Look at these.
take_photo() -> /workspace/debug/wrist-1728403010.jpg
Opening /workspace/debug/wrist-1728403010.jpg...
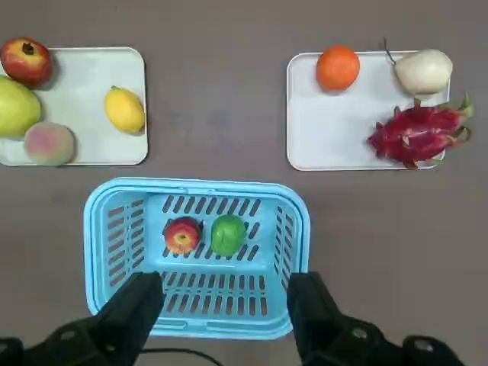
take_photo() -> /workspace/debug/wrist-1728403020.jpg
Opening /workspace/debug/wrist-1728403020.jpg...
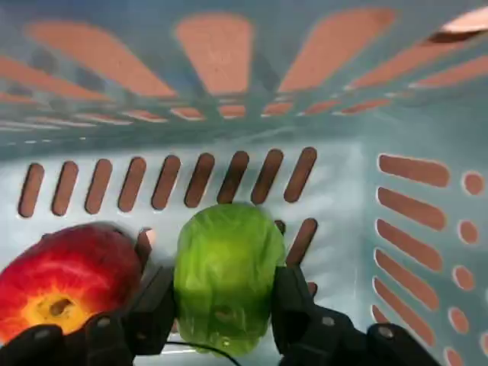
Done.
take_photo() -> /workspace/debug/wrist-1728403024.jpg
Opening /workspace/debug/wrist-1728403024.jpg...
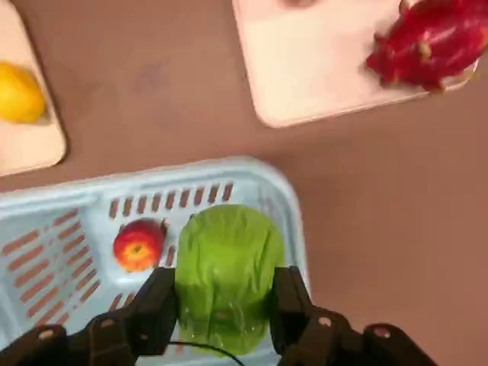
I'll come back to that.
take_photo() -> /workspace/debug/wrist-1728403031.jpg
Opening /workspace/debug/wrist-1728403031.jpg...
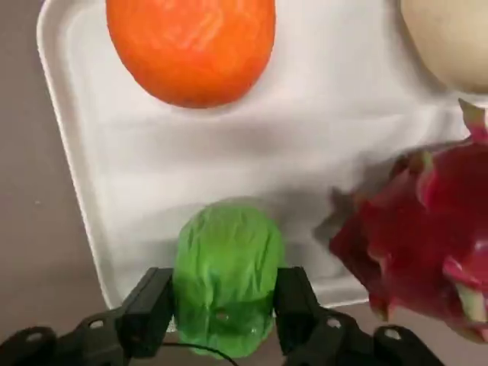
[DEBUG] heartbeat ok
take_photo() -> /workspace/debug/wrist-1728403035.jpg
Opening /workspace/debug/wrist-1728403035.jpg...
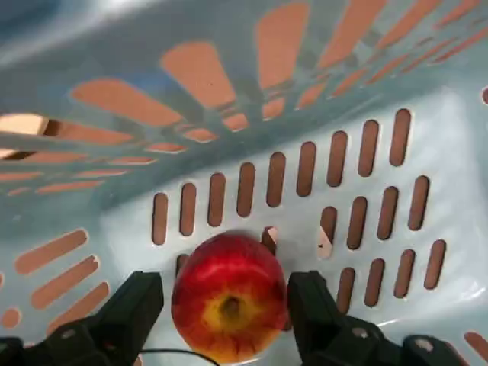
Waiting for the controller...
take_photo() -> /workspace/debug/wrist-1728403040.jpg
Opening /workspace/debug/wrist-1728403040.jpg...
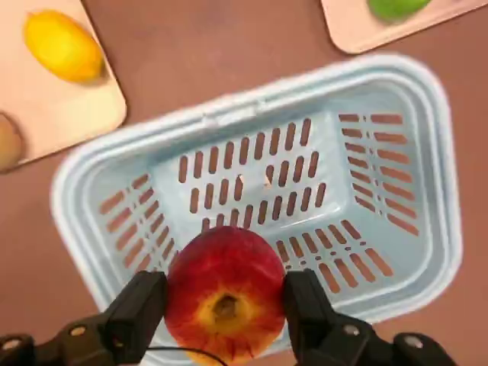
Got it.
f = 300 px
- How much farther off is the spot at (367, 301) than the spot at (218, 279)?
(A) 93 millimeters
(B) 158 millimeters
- (B) 158 millimeters
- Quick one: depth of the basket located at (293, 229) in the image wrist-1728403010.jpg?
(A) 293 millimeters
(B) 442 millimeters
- (B) 442 millimeters
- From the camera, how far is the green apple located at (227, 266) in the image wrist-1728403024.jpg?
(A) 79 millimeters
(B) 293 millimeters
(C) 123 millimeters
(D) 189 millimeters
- (C) 123 millimeters
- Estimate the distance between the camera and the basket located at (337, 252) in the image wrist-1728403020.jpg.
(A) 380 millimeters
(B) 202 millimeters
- (B) 202 millimeters
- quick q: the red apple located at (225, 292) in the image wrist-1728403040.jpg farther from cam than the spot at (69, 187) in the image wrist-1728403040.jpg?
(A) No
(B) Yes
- (A) No
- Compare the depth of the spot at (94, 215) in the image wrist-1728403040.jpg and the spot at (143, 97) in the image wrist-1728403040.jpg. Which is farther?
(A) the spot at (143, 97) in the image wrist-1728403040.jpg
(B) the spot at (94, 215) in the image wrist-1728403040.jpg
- (A) the spot at (143, 97) in the image wrist-1728403040.jpg
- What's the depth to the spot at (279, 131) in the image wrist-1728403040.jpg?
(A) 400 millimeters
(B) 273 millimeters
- (A) 400 millimeters
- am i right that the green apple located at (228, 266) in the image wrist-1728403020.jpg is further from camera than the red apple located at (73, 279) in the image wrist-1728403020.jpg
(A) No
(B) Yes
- (A) No
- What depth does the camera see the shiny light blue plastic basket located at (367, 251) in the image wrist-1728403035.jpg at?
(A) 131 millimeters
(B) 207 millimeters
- (B) 207 millimeters
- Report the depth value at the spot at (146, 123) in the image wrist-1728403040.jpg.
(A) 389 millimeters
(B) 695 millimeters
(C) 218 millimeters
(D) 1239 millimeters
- (C) 218 millimeters
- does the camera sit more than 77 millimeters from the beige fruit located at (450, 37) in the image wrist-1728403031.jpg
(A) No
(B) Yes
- (B) Yes
